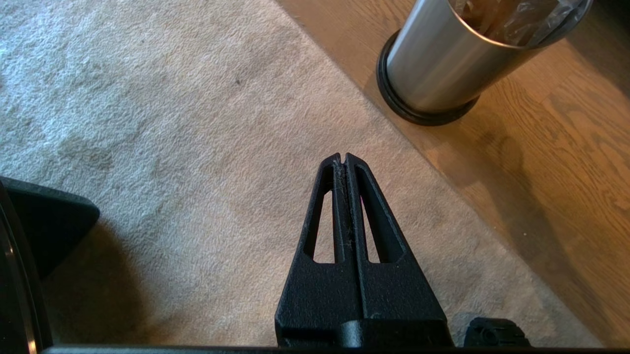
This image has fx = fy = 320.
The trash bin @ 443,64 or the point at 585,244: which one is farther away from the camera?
The point at 585,244
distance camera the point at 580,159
Roughly 0.691 m
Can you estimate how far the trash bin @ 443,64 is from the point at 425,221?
Roughly 0.321 m
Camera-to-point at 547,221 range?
Roughly 0.678 m
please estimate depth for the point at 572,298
Roughly 0.665 m
